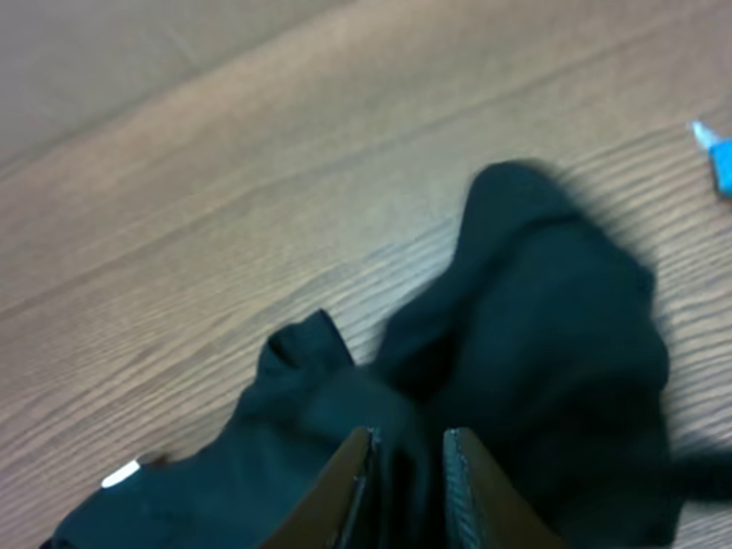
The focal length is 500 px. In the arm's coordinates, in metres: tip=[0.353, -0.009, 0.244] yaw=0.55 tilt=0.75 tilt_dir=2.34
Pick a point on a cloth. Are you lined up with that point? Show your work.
Cloth: pixel (522, 357)
Going straight down, the gripper lands at: (483, 433)
Gap right in the picture: about 0.027 m
Gap up in the picture: about 0.047 m
Picture right, in the arm's axes = (cos(yaw), sin(yaw)) = (cos(0.55), sin(0.55)) = (0.853, 0.523)
Picture up, in the arm's axes = (-sin(yaw), cos(yaw)) = (-0.523, 0.853)
Move = gap right * picture right + gap up * picture up = 0.027 * (0.853, 0.523) + 0.047 * (-0.523, 0.853) = (-0.002, 0.054) m
New position = tip + move = (0.353, -0.009) + (-0.002, 0.054) = (0.351, 0.045) m
Distance to move = sqrt((-0.002)^2 + 0.054^2) = 0.054 m
Lined up (within 0.02 m)? 0.054 >= 0.02, so no
